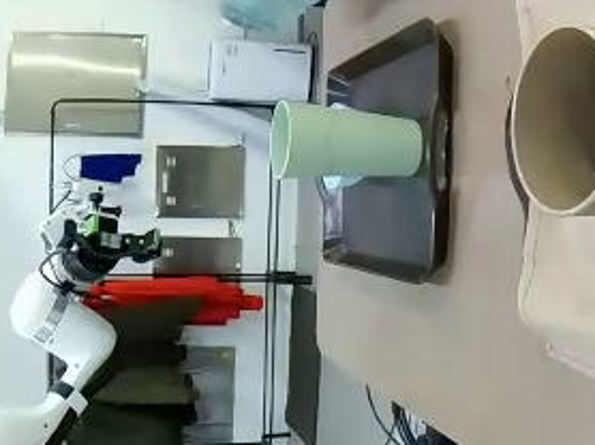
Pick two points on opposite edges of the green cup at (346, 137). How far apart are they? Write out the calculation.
Physical span ≈ 7.0 cm
Edges: (346, 110), (346, 174)
Apparent span = 174 - 110 = 64 px
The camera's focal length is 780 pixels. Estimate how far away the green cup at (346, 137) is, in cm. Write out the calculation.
Depth = focal length * physical span / apparent span = 780 * 7.0 / 64 = 85.3 cm
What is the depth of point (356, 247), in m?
1.05
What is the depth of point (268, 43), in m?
4.25
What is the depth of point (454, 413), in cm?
77.8
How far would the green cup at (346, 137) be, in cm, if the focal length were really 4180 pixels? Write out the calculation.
Depth = focal length * physical span / apparent span = 4180 * 7.0 / 64 = 457.2 cm
